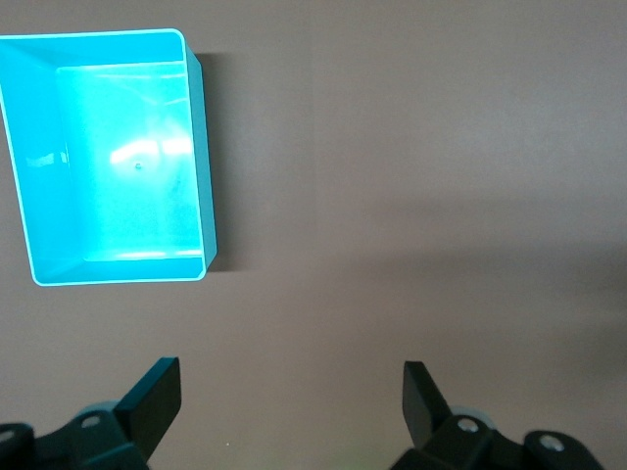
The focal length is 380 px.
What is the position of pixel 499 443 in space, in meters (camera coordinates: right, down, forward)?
(0.050, 0.056, 0.103)

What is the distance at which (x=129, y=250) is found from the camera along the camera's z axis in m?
0.613

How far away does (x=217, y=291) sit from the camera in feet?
2.046

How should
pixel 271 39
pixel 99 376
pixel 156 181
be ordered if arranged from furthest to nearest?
1. pixel 99 376
2. pixel 156 181
3. pixel 271 39

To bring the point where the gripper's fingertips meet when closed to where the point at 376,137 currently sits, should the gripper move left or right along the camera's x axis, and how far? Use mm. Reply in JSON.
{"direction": "right", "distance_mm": 102}

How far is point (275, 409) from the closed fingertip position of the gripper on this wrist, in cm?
55.4

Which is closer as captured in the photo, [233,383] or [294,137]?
[294,137]

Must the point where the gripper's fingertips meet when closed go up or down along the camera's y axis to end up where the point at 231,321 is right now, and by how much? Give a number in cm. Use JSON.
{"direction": "down", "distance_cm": 7.5}

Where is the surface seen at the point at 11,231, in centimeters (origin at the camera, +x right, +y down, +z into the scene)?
(-49.1, -1.2, 60.5)

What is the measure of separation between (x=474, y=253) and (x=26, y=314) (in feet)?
2.455

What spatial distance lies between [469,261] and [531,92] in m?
0.274

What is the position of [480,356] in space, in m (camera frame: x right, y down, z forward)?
(0.280, 0.201, 0.645)

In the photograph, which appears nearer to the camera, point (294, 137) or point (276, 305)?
point (294, 137)

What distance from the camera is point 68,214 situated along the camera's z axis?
587mm

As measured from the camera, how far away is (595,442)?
674mm

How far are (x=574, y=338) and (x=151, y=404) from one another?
722mm

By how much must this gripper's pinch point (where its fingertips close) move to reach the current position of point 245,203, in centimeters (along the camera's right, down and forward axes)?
(-10.2, -11.9, 43.5)

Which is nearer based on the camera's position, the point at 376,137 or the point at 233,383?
the point at 376,137

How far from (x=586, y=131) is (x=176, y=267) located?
0.659 m

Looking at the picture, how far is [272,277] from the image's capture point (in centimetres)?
62.0

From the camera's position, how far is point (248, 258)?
24.18 inches

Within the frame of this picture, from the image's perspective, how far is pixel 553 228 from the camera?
607 mm

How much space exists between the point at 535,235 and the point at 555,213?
0.151 feet

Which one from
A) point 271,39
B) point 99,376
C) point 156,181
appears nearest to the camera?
point 271,39

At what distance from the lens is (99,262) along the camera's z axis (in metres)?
0.605

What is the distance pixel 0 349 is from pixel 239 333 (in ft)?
1.339

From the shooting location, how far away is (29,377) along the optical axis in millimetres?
649
